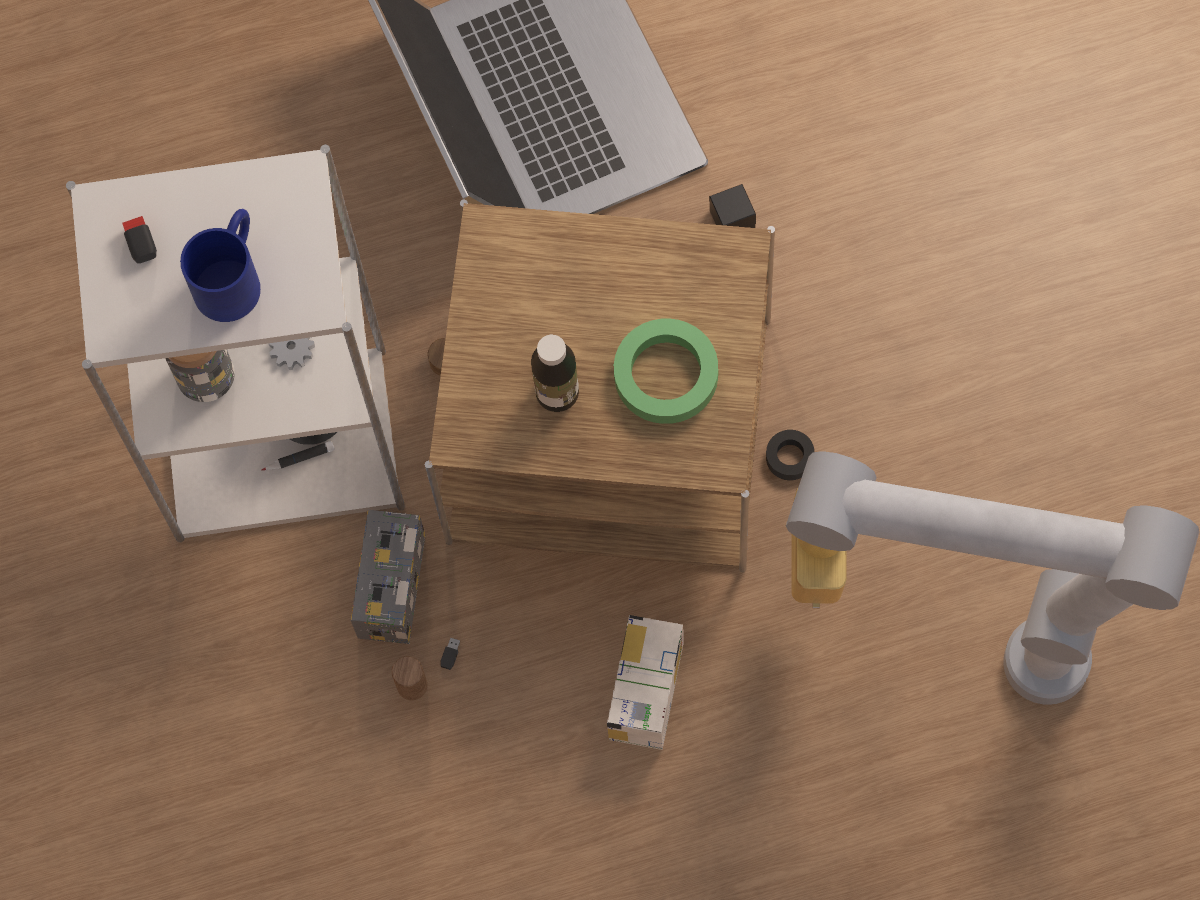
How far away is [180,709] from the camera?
11.576 feet

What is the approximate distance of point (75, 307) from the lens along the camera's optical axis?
3700 millimetres

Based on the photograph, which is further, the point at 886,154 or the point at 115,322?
the point at 886,154

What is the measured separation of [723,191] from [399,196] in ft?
1.303

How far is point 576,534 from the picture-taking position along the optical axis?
11.715ft

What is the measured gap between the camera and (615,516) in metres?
3.438

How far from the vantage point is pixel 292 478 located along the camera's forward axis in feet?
11.819

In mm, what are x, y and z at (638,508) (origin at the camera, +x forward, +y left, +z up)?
(3440, -43, -66)

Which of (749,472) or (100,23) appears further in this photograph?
(100,23)

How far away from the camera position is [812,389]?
3.632 metres

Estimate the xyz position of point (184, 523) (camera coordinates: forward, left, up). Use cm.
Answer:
(358.8, 48.7, -8.6)

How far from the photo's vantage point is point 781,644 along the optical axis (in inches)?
138.96

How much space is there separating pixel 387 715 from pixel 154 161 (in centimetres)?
76.6

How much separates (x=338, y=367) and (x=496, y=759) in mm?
497

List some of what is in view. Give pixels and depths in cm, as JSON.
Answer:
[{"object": "box", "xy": [388, 576], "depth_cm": 349.3}]

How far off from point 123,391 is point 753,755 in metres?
0.871

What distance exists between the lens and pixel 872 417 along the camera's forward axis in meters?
3.618
